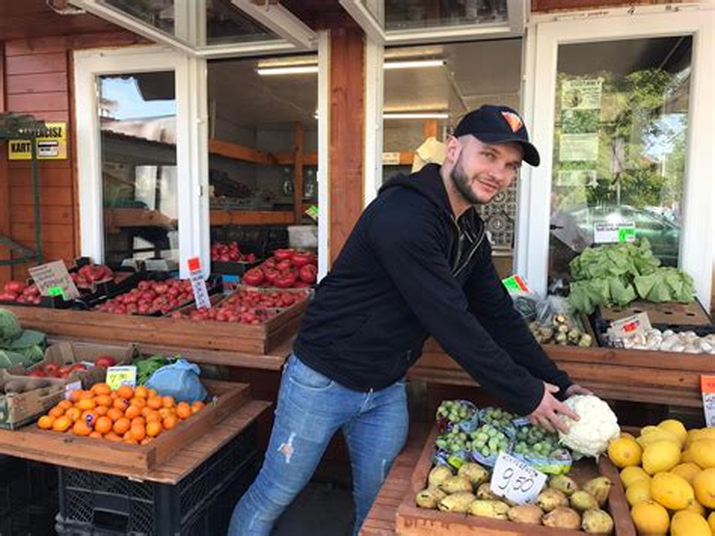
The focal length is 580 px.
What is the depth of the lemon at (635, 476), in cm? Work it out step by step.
Opposite edges: (622, 482), (648, 474)
Physical size ~ 8.7 cm
Size in pixels = sqrt((648 - 622)**2 + (482 - 474)**2) = 27 px
Distance from the camera = focal length * physical size / size in pixels = 580 * 8.7 / 27 = 186.9 cm
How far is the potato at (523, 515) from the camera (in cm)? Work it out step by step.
Opposite edges: (508, 511), (543, 515)
Physical size ~ 9.8 cm
Size in pixels = sqrt((543 - 508)**2 + (515 - 511)**2) = 35 px
Distance from the camera = focal length * physical size / size in pixels = 580 * 9.8 / 35 = 162.4 cm
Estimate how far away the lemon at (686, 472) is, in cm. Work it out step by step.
Opposite edges: (671, 469), (693, 482)
Physical size ~ 7.6 cm
Size in pixels = sqrt((693 - 671)**2 + (482 - 469)**2) = 26 px
Distance from the camera = focal length * physical size / size in pixels = 580 * 7.6 / 26 = 169.5 cm
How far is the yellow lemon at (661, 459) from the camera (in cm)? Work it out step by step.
Opposite edges: (641, 457), (681, 457)
Physical size ~ 12.5 cm
Size in pixels = 681 - 641 = 40 px
Distance from the camera = focal length * physical size / size in pixels = 580 * 12.5 / 40 = 181.2 cm
